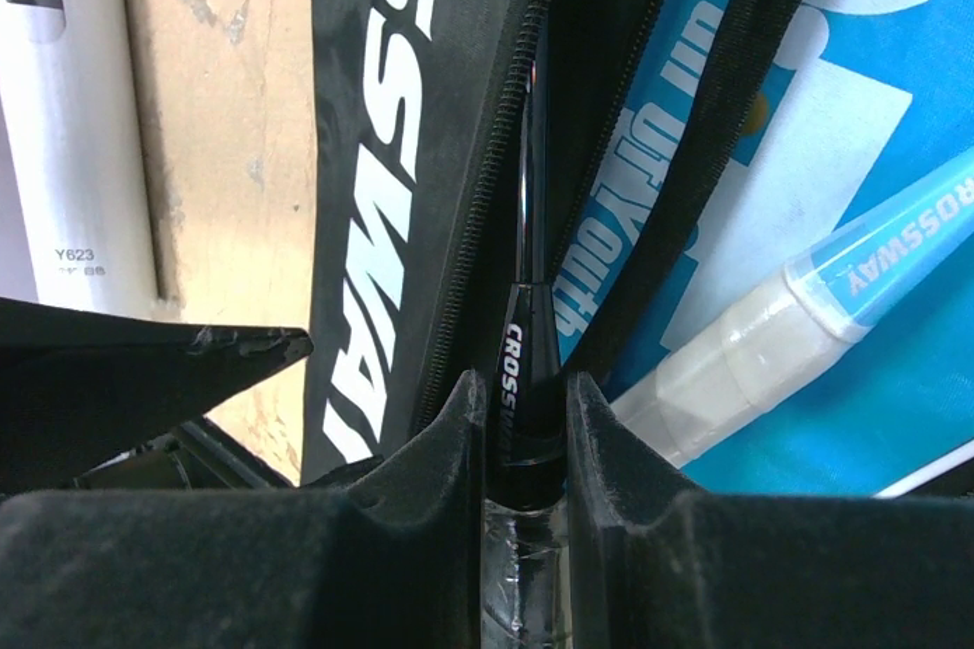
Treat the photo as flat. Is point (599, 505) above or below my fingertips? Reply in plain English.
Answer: Point (599, 505) appears below the fingertips in the photo.
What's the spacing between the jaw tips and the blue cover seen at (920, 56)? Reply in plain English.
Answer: The gap between the jaw tips and the blue cover seen at (920, 56) is about 11.0 centimetres.
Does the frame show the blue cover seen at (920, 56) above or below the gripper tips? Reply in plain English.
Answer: In the frame, the blue cover seen at (920, 56) is above the gripper tips.
